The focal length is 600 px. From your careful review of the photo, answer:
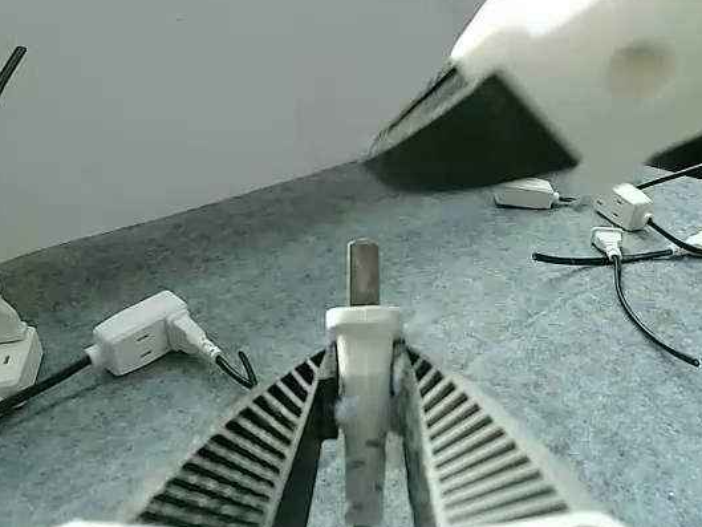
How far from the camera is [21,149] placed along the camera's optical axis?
0.42 metres

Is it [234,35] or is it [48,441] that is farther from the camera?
[234,35]

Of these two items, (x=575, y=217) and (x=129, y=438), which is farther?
(x=575, y=217)

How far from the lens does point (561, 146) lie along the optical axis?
0.09 m

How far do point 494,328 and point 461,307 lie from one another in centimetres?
3.0

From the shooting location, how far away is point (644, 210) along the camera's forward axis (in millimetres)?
483

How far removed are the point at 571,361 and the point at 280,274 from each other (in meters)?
0.21

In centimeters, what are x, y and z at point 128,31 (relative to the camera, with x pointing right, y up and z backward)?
(-15.9, 16.6, -44.0)

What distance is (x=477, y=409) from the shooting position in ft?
0.35

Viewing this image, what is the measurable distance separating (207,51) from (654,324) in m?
0.39

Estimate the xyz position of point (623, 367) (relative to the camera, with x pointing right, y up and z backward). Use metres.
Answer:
(0.154, -0.059, -0.333)

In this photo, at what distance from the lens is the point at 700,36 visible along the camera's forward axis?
76 mm

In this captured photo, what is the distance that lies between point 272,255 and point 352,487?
1.105ft

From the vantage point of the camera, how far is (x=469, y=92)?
0.09 m

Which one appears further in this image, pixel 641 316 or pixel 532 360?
pixel 641 316

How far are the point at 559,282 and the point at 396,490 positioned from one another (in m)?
0.21

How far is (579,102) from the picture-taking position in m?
0.09

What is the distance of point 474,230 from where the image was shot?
19.28 inches

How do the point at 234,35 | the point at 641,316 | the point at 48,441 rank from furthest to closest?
the point at 234,35 > the point at 641,316 > the point at 48,441

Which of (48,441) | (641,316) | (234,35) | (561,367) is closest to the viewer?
(48,441)

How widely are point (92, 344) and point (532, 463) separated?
328 millimetres

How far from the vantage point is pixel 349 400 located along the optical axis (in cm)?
12.7

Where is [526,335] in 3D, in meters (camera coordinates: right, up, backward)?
(0.107, -0.044, -0.361)
